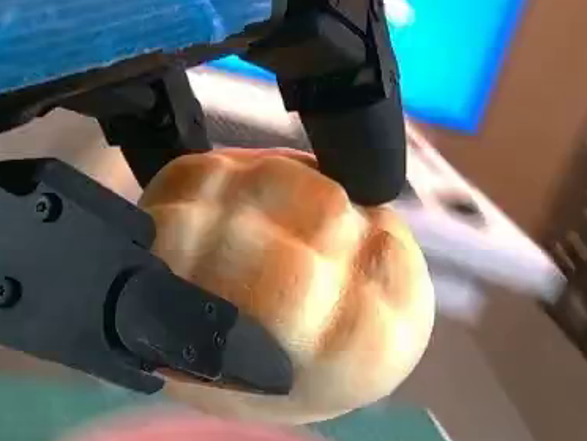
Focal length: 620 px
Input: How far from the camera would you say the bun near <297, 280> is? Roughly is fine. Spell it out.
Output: Fourteen centimetres.
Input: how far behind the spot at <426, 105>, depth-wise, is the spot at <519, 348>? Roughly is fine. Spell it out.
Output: One hundred forty-nine centimetres.
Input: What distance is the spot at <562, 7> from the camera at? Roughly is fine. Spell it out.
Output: Two hundred eighty-three centimetres.
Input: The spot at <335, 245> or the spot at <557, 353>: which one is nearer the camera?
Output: The spot at <335, 245>.
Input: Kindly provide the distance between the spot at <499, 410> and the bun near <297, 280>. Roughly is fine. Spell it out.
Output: Two hundred sixteen centimetres.
